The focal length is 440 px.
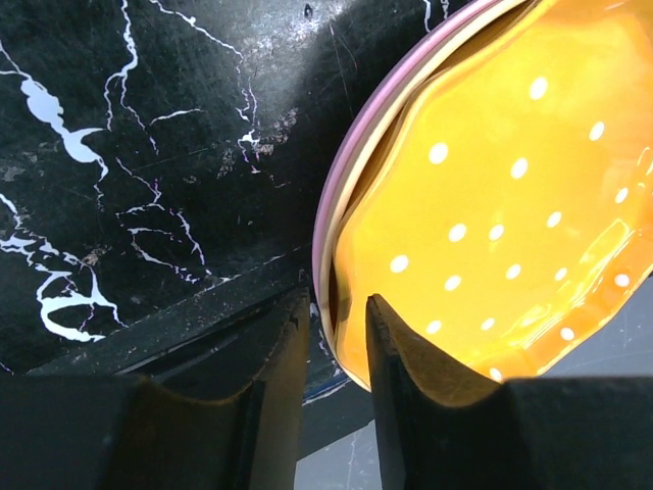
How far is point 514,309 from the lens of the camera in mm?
225

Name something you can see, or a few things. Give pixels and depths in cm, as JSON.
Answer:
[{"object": "orange dotted scalloped plate", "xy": [530, 184], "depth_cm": 17.9}]

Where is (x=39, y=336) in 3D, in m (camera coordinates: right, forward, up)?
(-0.114, 0.178, -0.036)

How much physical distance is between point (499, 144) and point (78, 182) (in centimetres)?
14.9

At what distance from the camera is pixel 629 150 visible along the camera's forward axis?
0.194 meters

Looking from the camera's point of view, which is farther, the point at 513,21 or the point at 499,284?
the point at 499,284

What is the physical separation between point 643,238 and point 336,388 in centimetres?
18.6

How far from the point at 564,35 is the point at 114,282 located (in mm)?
188

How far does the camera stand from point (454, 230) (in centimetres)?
17.6

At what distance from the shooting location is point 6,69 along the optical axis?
129 mm

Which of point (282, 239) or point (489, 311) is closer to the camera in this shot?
point (282, 239)

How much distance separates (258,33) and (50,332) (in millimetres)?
140

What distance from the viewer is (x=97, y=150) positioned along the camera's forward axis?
0.486ft

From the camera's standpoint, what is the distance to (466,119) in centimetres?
15.0

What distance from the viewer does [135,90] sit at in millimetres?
142

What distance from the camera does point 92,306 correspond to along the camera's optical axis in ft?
0.585

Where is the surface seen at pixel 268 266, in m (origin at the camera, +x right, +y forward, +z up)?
(-0.025, 0.197, -0.010)

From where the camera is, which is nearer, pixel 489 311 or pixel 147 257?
pixel 147 257
